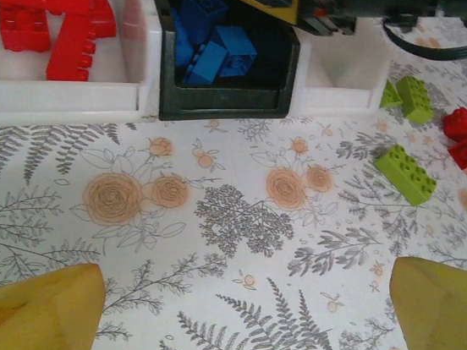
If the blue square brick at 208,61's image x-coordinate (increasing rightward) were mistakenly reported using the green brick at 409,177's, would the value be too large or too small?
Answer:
too large
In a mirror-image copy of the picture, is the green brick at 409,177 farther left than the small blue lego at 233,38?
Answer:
yes
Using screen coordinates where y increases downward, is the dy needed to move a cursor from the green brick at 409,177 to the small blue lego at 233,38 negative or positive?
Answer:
negative
